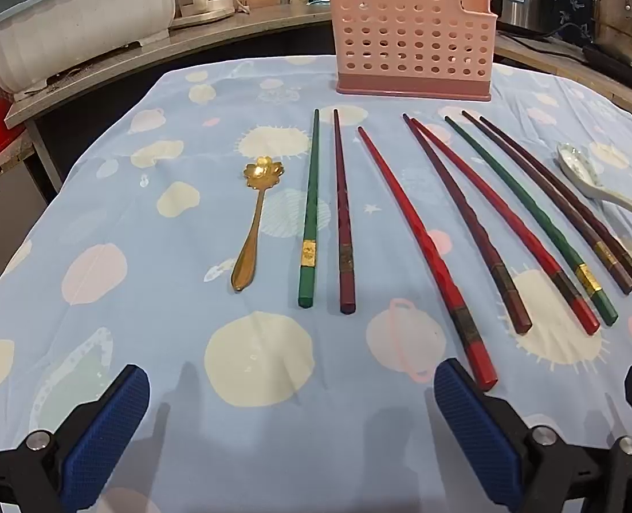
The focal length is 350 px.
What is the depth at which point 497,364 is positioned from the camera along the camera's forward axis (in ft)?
0.437

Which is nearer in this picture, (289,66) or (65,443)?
(65,443)

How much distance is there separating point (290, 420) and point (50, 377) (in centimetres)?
12.0

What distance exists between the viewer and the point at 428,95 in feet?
1.170

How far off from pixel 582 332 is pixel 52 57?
77.0cm

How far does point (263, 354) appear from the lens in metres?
0.144

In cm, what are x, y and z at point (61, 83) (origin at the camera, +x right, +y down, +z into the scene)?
(-43.1, -30.3, 43.4)

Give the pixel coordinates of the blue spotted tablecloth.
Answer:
(175,462)

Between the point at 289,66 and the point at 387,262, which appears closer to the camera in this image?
the point at 387,262

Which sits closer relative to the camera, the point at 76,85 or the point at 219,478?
the point at 219,478

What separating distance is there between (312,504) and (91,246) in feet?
0.664

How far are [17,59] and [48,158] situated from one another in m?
0.204

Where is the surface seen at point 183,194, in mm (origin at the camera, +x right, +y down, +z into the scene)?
(-94, -45, 237)

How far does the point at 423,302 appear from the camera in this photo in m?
0.162

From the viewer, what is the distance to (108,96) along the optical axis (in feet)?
1.628

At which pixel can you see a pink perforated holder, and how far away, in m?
(410, 41), 0.318 m

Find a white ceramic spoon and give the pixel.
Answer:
(593, 181)

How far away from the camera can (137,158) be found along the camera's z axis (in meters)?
0.286

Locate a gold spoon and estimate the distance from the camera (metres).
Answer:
(254, 227), 0.207 metres

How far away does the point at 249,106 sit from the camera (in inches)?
14.10

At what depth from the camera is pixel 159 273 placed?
181 mm

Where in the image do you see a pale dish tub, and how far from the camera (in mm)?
[78, 32], 426 mm
